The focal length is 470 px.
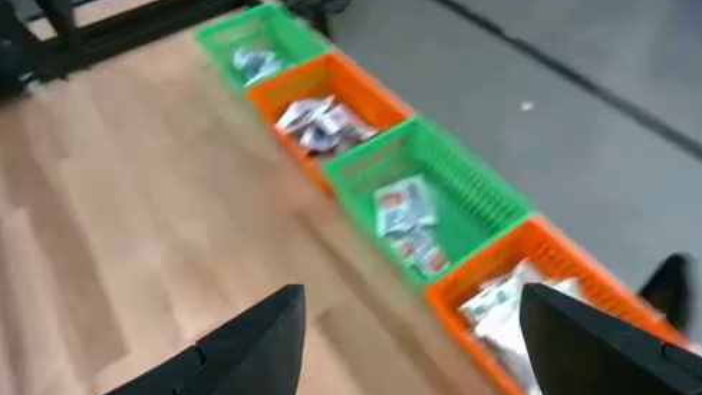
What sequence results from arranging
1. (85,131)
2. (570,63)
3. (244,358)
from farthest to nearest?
(570,63) > (85,131) > (244,358)

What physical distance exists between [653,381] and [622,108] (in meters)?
1.98

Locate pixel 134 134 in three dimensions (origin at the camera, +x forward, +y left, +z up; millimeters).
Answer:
(562, 253, 73)

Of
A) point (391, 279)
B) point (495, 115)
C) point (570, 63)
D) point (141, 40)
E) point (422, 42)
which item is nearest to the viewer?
point (391, 279)

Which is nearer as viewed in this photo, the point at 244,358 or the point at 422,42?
the point at 244,358

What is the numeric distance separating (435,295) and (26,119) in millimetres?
558

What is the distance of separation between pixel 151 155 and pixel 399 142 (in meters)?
0.28

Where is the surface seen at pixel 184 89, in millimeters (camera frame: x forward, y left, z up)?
(610, 211, 136)

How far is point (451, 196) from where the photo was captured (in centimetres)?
43.8

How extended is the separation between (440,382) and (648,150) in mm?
1612

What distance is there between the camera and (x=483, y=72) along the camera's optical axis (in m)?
1.95

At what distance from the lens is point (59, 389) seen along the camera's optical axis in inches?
14.45

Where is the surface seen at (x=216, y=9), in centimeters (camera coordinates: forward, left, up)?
(71.4, 19.9, 27.8)

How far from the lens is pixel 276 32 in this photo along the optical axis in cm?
62.5

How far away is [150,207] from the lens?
48.5 centimetres

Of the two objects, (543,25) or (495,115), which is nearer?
(495,115)

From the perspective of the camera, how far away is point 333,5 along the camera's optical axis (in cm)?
226.1

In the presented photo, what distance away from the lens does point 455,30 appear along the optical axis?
7.120 ft

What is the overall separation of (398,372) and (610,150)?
5.123ft

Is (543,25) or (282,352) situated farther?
(543,25)

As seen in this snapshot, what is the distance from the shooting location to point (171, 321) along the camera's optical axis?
39.7 centimetres

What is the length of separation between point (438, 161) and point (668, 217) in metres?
1.32

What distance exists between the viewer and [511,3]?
2.28 metres
